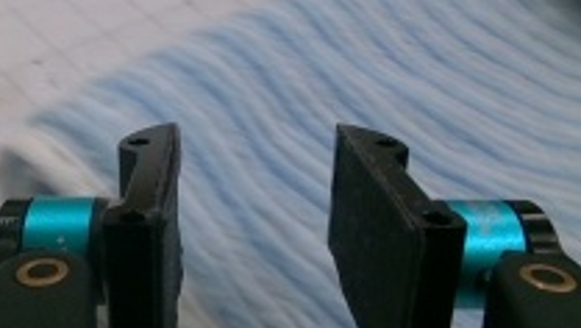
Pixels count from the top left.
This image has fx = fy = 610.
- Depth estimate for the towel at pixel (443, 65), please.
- 0.240 metres
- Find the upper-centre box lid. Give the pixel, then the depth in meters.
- No upper-centre box lid in this image
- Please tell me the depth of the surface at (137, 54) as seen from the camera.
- 0.191 metres
